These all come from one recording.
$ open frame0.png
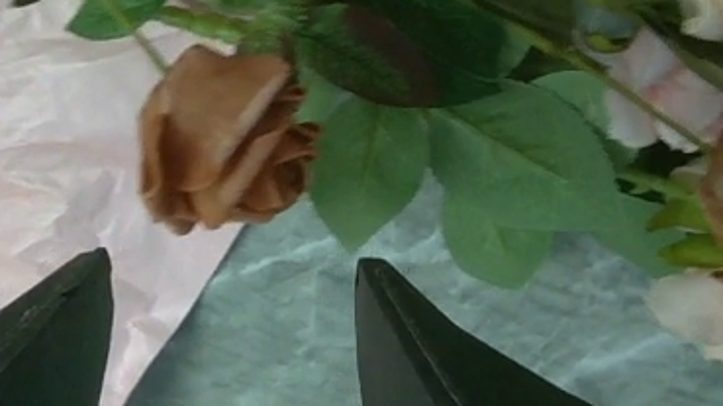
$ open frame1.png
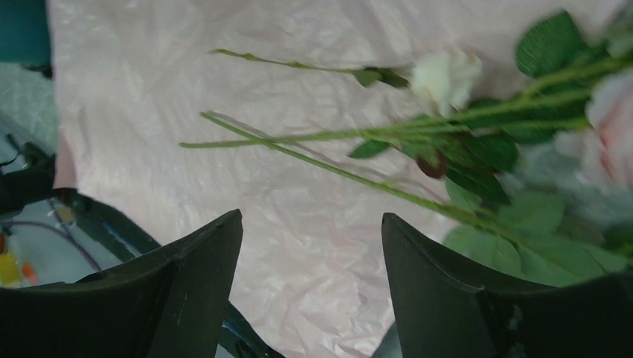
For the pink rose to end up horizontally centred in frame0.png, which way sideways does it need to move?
Left.

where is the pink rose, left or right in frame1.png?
Right.

